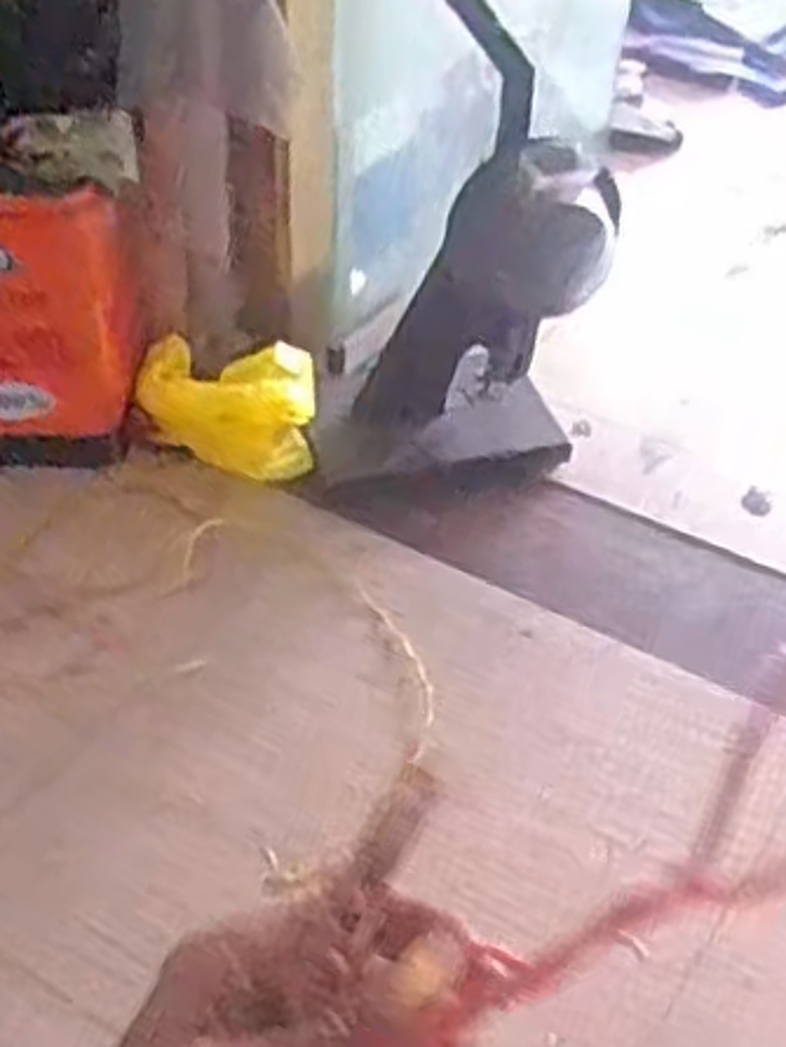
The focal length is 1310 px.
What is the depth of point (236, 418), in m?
1.508
